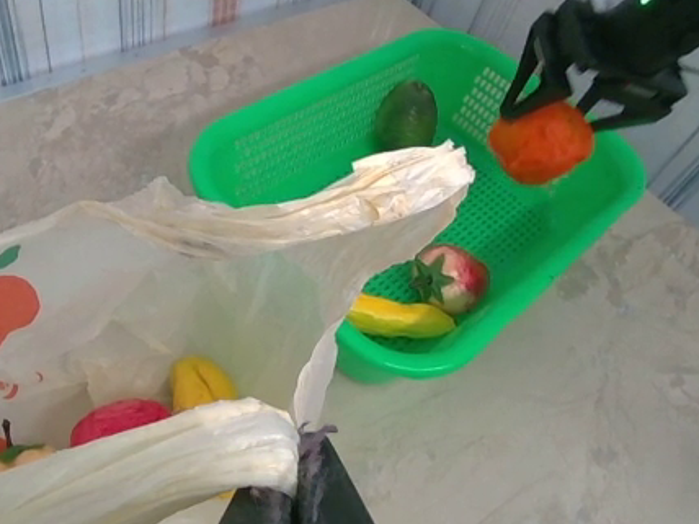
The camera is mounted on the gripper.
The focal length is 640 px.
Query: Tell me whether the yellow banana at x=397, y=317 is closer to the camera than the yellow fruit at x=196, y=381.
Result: no
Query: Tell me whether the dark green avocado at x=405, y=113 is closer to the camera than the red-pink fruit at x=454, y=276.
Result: no
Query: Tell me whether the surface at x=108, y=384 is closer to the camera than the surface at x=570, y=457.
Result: yes
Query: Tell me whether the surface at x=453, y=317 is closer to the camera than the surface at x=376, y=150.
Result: yes
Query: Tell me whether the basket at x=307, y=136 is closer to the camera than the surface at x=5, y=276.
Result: no
